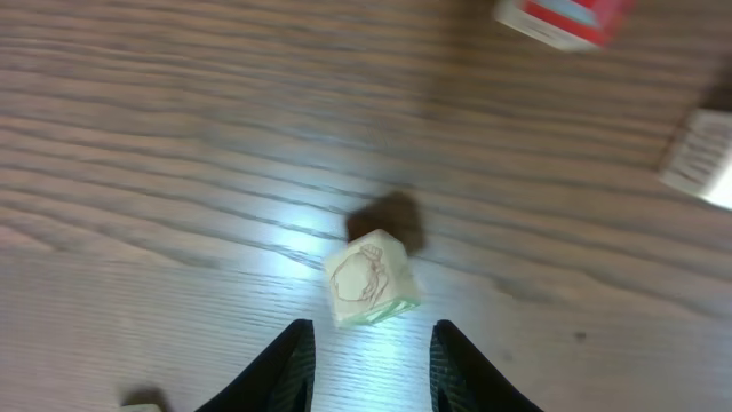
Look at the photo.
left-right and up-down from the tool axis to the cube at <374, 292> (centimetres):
0.3 right, 2.6 down
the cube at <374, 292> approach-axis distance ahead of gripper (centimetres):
5.0
